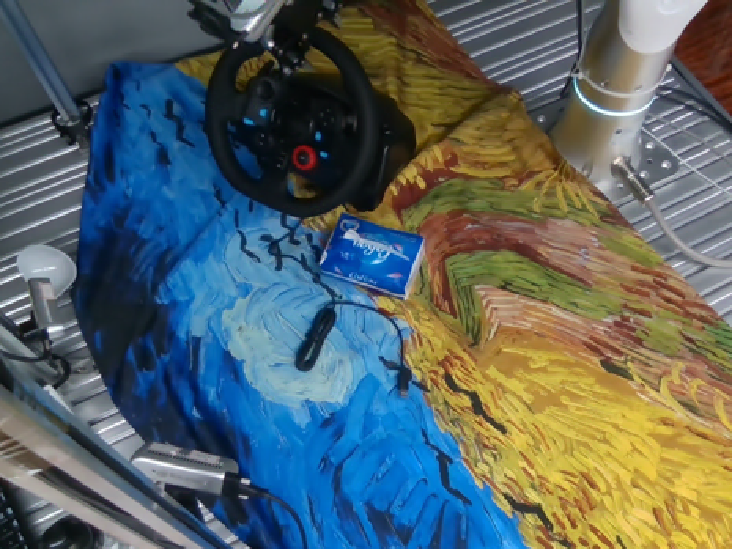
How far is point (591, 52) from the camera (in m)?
1.020
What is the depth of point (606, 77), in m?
1.020
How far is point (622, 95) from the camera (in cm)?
103.6
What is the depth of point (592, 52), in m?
1.015
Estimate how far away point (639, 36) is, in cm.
93.8
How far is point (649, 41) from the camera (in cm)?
94.6
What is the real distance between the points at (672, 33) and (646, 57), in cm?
4.5
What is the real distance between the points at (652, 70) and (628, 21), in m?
0.107
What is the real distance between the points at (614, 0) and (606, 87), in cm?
13.8
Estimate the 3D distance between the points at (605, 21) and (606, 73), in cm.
7.3
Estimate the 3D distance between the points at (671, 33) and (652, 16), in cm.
5.3
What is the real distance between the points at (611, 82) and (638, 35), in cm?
9.5
